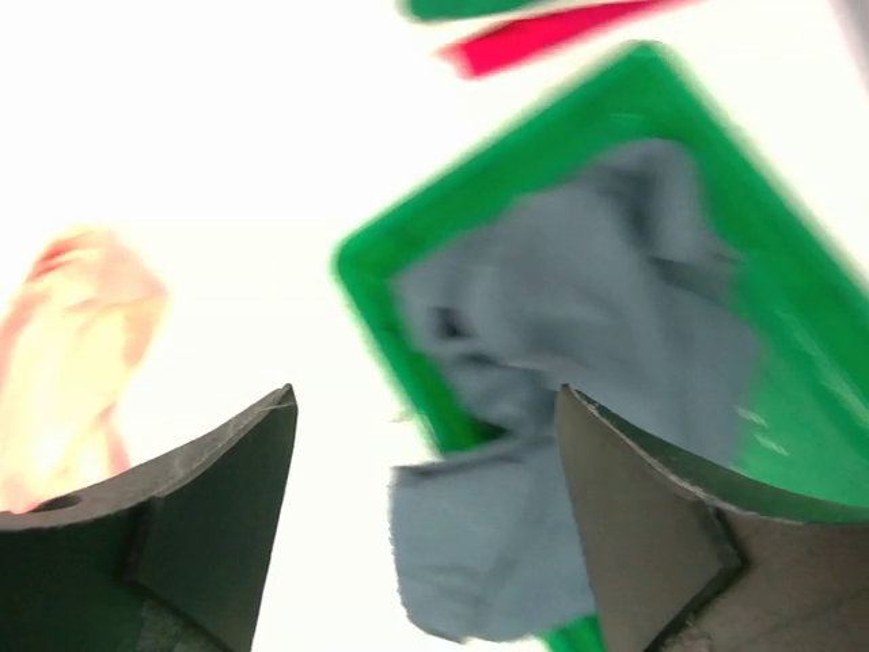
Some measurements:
1. How far is it from the fingertips to the green tray located at (804, 420)? Use a full sentence.
Distance from the claw tips to the green tray located at (804, 420) is estimated at 284 mm.
